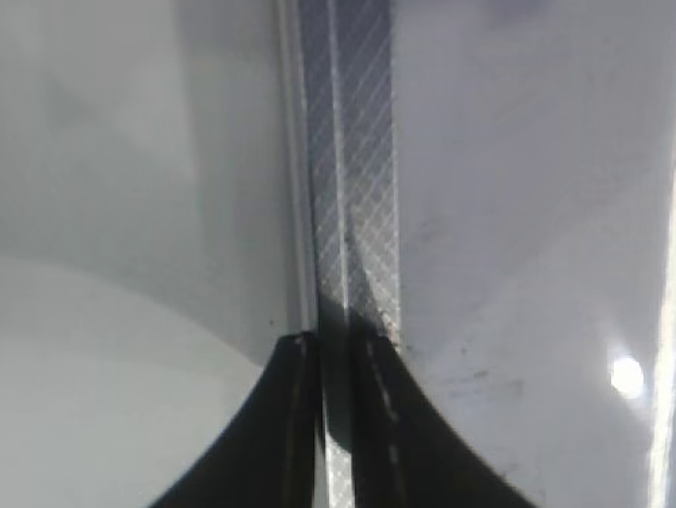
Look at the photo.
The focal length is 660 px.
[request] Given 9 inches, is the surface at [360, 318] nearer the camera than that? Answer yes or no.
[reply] yes
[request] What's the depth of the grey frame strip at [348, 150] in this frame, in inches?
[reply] about 4 inches
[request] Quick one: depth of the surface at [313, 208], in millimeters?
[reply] about 103 millimeters
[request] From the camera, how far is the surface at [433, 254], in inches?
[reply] about 4 inches
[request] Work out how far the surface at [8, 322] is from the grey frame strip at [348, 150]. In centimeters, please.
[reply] about 6 centimeters
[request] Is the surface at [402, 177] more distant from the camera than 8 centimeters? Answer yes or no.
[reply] yes
